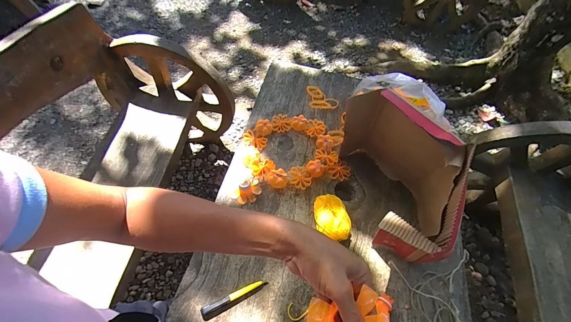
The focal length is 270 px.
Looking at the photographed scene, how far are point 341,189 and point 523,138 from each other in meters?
0.823

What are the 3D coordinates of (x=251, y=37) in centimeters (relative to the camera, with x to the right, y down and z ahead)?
(-28.6, -102.9, 229.2)

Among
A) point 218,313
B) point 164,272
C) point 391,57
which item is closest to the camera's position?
point 218,313

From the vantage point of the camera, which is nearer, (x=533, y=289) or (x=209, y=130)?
(x=533, y=289)

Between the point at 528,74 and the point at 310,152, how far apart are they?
1.889 metres

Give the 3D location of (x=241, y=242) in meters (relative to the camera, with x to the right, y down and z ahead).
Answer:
(-0.048, 0.090, 0.302)

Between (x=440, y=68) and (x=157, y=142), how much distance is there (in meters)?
2.045

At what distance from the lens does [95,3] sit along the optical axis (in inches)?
84.17

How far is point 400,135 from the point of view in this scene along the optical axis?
662 millimetres

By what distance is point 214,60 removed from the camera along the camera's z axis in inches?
89.45

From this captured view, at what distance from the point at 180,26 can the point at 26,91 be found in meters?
1.669

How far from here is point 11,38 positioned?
2.549 feet

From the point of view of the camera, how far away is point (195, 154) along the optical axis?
5.177 ft

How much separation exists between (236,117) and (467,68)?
1.705 m

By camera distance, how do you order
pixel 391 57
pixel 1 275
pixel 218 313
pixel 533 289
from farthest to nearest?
pixel 391 57
pixel 533 289
pixel 218 313
pixel 1 275

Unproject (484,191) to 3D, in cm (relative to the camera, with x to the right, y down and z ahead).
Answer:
(97.1, 14.6, 133.9)

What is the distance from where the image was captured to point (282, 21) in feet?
8.462

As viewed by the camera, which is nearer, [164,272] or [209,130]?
[164,272]

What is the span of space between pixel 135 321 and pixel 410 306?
524 millimetres

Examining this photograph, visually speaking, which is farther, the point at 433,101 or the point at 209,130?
the point at 209,130

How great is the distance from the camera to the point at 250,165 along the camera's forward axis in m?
0.734

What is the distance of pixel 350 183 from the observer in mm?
743

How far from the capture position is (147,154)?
1114 mm
